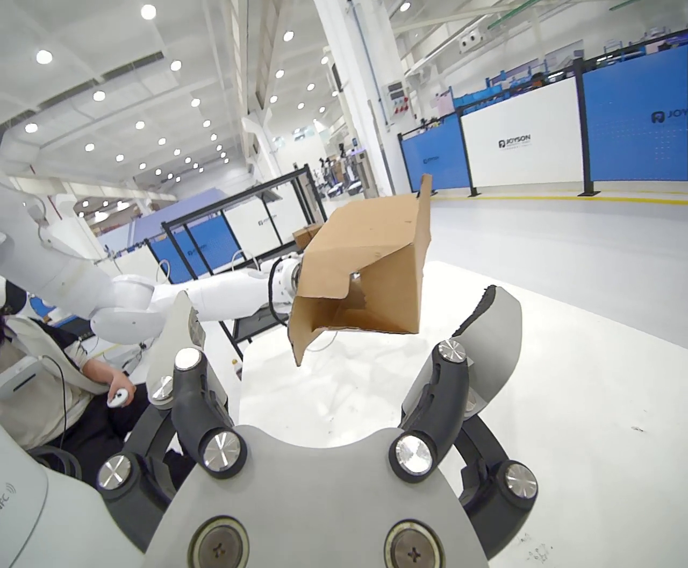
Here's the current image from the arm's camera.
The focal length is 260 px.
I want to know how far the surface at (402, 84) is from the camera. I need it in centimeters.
Roughly 295.9 centimeters.
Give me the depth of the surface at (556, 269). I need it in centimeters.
Somewhere near 135.2 centimeters.
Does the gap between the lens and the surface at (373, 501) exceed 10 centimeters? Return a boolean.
false
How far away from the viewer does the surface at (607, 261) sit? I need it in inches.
Roughly 49.1 inches.
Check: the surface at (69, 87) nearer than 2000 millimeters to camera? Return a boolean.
false
